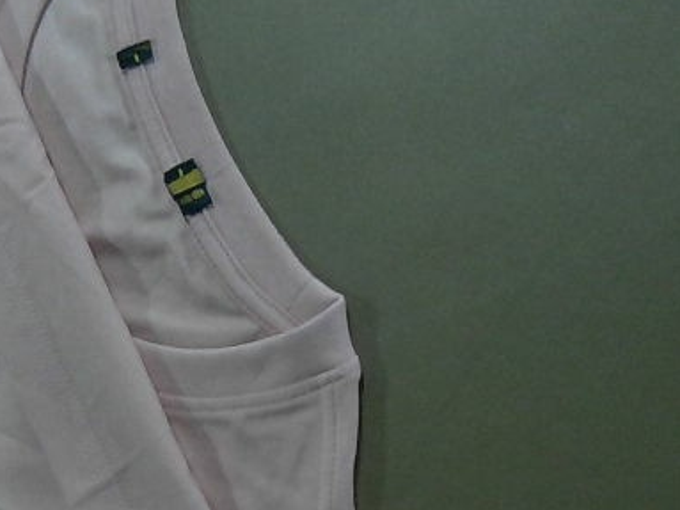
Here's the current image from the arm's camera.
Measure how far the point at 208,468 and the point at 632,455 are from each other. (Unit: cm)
~13.0cm

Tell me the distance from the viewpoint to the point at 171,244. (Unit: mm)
~271mm

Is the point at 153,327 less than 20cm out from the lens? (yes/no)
no

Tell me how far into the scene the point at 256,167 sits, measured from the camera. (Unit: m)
~0.270m

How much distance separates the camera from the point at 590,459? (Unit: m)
~0.236m

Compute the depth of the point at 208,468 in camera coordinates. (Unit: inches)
~10.3in

